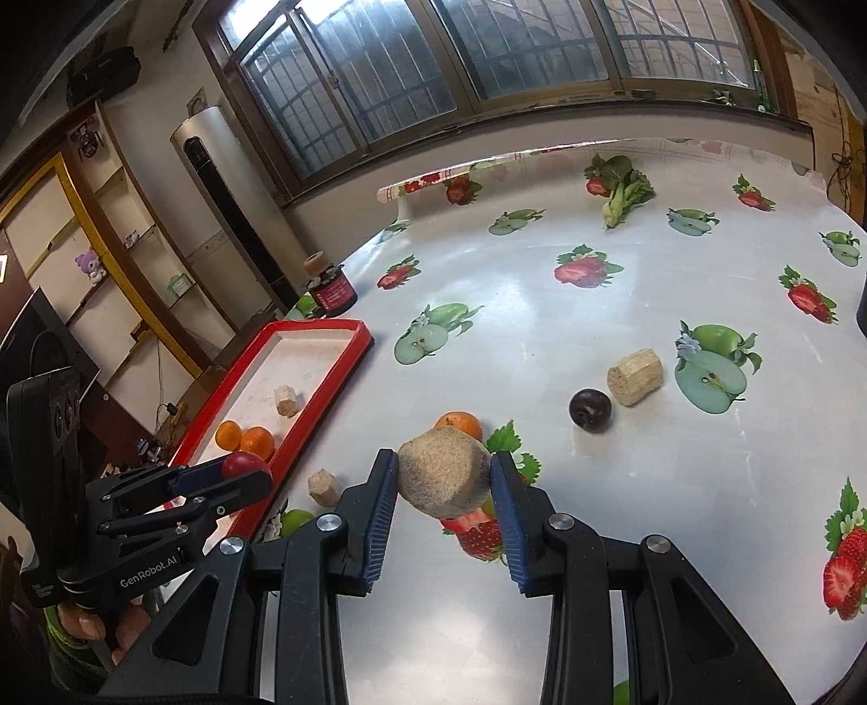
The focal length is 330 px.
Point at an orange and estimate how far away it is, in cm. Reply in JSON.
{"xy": [465, 417], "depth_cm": 21.8}
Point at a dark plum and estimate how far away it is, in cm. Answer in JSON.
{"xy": [591, 405], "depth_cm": 19.0}
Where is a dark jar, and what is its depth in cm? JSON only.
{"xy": [329, 287], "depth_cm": 43.3}
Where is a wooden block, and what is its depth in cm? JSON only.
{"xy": [636, 375], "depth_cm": 18.7}
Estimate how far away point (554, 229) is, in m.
0.41
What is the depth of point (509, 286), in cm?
34.6
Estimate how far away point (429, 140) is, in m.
1.18
